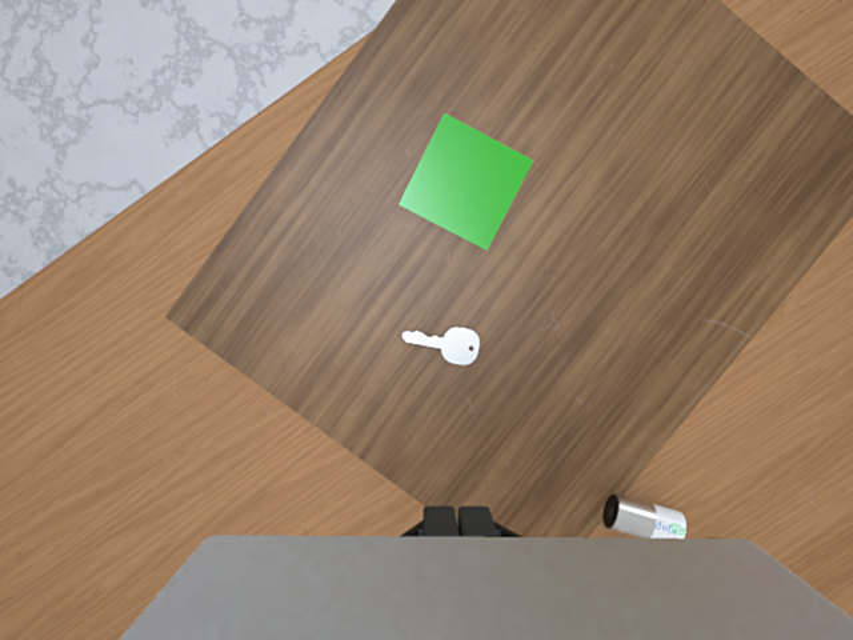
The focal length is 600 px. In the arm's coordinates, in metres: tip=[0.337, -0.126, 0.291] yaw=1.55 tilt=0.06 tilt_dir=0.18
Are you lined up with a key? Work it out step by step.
Key: pixel (449, 344)
Going straight down, the gripper lands at: (428, 348)
Offset right in the image: about 0.014 m
Offset up in the image: about 0.003 m
Image right, in the arm's axes = (cos(yaw), sin(yaw)) = (cos(1.55), sin(1.55)) = (0.021, 1.000)
Image up, in the arm's axes = (-sin(yaw), cos(yaw)) = (-1.000, 0.021)
Move = offset right * image right + offset up * image up = 0.014 * (0.021, 1.000) + 0.003 * (-1.000, 0.021) = (-0.003, 0.014) m
Target = tip + move = (0.337, -0.126) + (-0.003, 0.014) = (0.334, -0.112) m
Length of the move = sqrt((-0.003)^2 + 0.014^2) = 0.014 m
Lined up (within 0.02 m)? 0.014 < 0.02, so yes
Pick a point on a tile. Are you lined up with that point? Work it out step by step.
Tile: pixel (465, 182)
Going straight down, the gripper lands at: (428, 348)
Offset right in the image: about 0.024 m
Offset up in the image: about 0.115 m
Image right, in the arm's axes = (cos(yaw), sin(yaw)) = (cos(1.55), sin(1.55)) = (0.021, 1.000)
Image up, in the arm's axes = (-sin(yaw), cos(yaw)) = (-1.000, 0.021)
Move = offset right * image right + offset up * image up = 0.024 * (0.021, 1.000) + 0.115 * (-1.000, 0.021) = (-0.114, 0.026) m
Target = tip + move = (0.337, -0.126) + (-0.114, 0.026) = (0.223, -0.100) m
Length of the move = sqrt((-0.114)^2 + 0.026^2) = 0.117 m
Lined up (within 0.02 m)? 0.117 >= 0.02, so no
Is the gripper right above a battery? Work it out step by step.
Battery: pixel (641, 519)
Going straight down, the gripper lands at: (428, 348)
Offset right in the image: about 0.147 m
Offset up in the image: about -0.114 m
Image right, in the arm's axes = (cos(yaw), sin(yaw)) = (cos(1.55), sin(1.55)) = (0.021, 1.000)
Image up, in the arm's axes = (-sin(yaw), cos(yaw)) = (-1.000, 0.021)
Move = offset right * image right + offset up * image up = 0.147 * (0.021, 1.000) + (-0.114) * (-1.000, 0.021) = (0.117, 0.145) m
Target = tip + move = (0.337, -0.126) + (0.117, 0.145) = (0.454, 0.019) m
Length of the move = sqrt(0.117^2 + 0.145^2) = 0.186 m
Lined up (within 0.02 m)? 0.186 >= 0.02, so no
